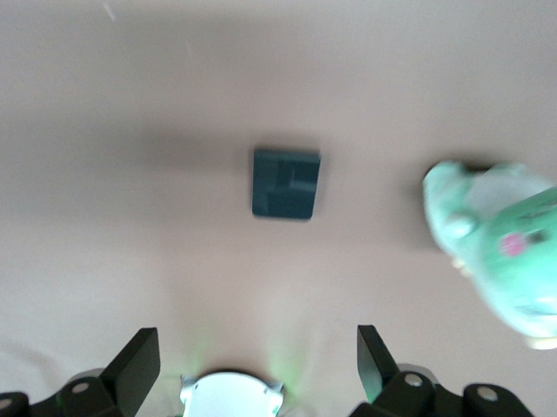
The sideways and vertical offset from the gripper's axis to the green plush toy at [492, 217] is 182 mm right and 41 mm up.
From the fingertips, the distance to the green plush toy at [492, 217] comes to 216 mm.
